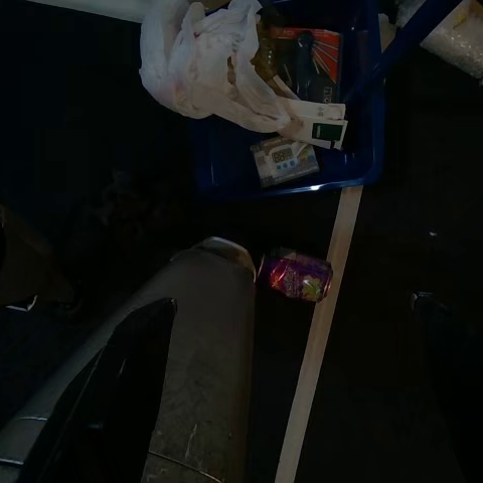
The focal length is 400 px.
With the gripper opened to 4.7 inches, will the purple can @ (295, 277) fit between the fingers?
yes
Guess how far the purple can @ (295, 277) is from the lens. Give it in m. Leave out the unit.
0.579
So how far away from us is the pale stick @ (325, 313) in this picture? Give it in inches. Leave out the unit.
25.0
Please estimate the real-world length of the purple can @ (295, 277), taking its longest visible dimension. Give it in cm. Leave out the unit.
10.4
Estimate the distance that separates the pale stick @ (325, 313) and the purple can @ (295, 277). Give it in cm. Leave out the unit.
10.0
